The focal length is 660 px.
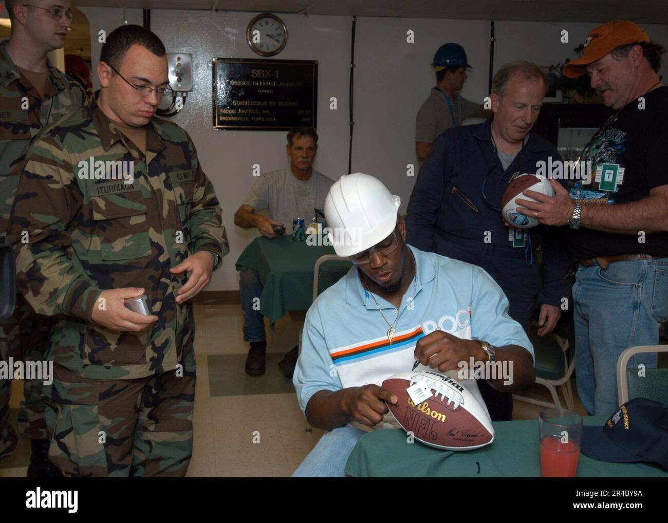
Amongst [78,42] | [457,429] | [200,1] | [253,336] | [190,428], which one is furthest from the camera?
[78,42]

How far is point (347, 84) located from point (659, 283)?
4.06 meters

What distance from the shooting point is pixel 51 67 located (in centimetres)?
270

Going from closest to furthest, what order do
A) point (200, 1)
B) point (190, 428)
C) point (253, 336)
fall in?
point (190, 428) → point (253, 336) → point (200, 1)

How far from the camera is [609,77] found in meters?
2.42

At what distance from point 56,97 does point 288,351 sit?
254cm

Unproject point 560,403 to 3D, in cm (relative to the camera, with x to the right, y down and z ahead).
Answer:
(126, 79, 370)

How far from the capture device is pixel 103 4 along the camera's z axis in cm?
524

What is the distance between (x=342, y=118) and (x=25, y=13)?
3.67 m

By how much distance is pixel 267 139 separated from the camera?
5820mm

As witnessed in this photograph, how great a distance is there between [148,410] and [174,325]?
0.99 ft

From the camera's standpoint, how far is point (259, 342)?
435 cm

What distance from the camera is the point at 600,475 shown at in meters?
1.38

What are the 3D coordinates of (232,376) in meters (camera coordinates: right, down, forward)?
(-0.65, 0.73, 4.24)

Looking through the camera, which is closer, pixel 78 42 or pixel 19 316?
pixel 19 316

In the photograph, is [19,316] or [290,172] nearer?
[19,316]

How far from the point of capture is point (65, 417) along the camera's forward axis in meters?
2.01

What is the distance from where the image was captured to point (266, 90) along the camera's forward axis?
5.71 m

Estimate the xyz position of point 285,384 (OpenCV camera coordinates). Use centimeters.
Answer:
(-30, 77, 414)

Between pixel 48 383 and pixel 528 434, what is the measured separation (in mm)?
1544

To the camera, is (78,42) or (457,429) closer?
(457,429)

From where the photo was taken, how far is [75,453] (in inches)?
79.2
